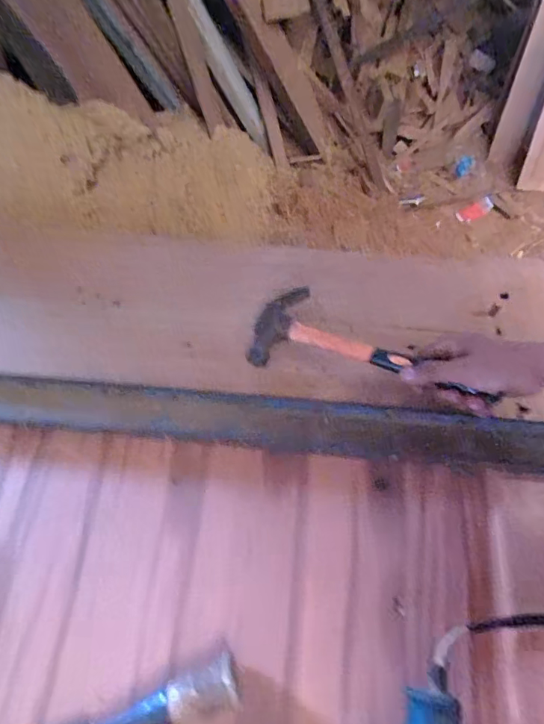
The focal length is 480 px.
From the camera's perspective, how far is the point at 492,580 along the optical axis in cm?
46.3

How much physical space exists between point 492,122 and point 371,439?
1.954 metres

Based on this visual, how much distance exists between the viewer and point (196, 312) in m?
0.589

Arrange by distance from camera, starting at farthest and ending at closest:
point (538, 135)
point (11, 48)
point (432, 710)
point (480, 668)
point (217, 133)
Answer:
point (538, 135) > point (217, 133) > point (11, 48) > point (480, 668) > point (432, 710)

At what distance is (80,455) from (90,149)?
0.671 metres

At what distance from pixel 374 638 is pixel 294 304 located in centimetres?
35.9

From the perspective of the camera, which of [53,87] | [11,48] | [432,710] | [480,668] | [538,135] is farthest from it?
[538,135]

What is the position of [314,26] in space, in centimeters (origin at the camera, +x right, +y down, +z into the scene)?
(14.7, -114.9, 163.8)

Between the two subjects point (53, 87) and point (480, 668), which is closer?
point (480, 668)

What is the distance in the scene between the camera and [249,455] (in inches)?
20.24

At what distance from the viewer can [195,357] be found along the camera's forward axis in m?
0.569

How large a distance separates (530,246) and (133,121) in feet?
5.025

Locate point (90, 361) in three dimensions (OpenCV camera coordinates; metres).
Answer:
(-0.215, 0.000, 0.565)

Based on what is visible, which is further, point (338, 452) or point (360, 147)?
point (360, 147)

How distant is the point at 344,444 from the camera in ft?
1.691

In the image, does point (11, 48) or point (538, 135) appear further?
point (538, 135)

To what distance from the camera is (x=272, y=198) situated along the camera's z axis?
1.524m

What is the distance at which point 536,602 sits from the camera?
1.472 ft

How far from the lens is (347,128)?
78.16 inches

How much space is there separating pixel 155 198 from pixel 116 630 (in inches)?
32.82

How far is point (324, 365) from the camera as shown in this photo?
1.853 ft

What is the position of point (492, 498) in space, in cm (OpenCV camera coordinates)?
(22.8, 14.2, 49.4)

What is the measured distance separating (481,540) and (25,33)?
49.07 inches
